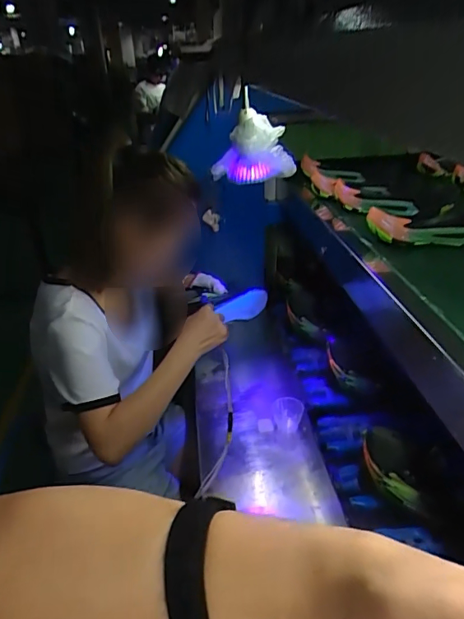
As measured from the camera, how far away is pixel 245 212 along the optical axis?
1.171m

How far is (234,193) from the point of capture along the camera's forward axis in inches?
43.15

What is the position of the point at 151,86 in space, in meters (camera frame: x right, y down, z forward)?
(-0.328, -0.913, 1.917)

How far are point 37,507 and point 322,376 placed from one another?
0.863 m

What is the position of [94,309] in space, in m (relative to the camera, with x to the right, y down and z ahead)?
(-0.240, 0.001, 0.815)

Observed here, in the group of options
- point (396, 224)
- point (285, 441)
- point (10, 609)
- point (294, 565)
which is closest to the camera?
point (294, 565)

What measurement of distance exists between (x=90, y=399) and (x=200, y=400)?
51.1 centimetres

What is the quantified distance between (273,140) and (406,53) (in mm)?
370

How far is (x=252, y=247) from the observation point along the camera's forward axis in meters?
1.263

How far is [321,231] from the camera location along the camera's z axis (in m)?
1.225

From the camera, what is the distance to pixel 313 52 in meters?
0.698

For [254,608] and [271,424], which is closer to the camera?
[254,608]

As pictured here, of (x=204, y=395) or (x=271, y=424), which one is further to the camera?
(x=204, y=395)

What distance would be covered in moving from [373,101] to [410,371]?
0.548 m

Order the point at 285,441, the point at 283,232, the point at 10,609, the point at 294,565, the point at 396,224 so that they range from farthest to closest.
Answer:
1. the point at 283,232
2. the point at 285,441
3. the point at 396,224
4. the point at 10,609
5. the point at 294,565

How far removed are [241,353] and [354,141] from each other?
25.67 inches

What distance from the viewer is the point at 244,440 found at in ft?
2.923

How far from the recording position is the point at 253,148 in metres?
0.721

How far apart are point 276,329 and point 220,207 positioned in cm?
39.4

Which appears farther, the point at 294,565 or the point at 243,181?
the point at 243,181

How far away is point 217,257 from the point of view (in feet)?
4.187

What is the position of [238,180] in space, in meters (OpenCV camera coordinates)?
(0.010, -0.206, 0.752)

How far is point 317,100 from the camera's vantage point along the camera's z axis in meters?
0.854
